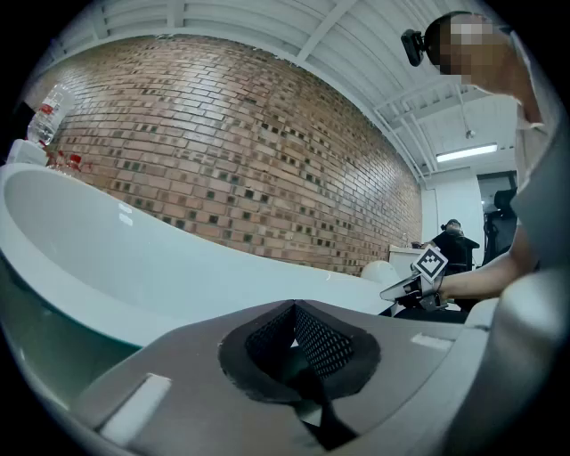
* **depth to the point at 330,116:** 102.1 centimetres.
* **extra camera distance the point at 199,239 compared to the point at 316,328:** 51.3 centimetres.
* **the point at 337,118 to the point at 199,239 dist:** 154.4 centimetres.
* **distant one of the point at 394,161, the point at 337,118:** The point at 394,161.
